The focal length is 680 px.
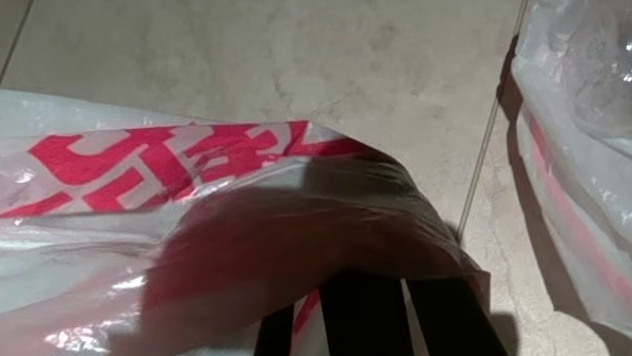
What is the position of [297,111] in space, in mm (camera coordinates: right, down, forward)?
(-12, -39, 410)

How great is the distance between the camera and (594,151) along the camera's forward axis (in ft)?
1.04

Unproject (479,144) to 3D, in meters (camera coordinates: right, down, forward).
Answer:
(0.092, -0.019, 0.390)

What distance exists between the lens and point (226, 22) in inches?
16.98

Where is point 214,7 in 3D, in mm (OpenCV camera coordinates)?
(-64, -107, 435)

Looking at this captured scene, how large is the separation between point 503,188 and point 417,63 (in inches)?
3.50

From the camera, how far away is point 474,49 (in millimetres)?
404

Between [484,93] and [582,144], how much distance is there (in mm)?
89

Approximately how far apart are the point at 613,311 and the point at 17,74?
0.38 meters

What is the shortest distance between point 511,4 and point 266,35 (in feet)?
0.48

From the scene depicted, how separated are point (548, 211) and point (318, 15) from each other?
0.19 meters

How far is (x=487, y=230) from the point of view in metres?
0.38

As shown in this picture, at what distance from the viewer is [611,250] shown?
11.93 inches

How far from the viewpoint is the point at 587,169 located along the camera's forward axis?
311mm

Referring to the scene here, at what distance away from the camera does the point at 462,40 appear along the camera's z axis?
0.41 metres

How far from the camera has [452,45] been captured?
1.334ft

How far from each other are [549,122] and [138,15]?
10.44 inches

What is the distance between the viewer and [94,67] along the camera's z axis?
438 mm
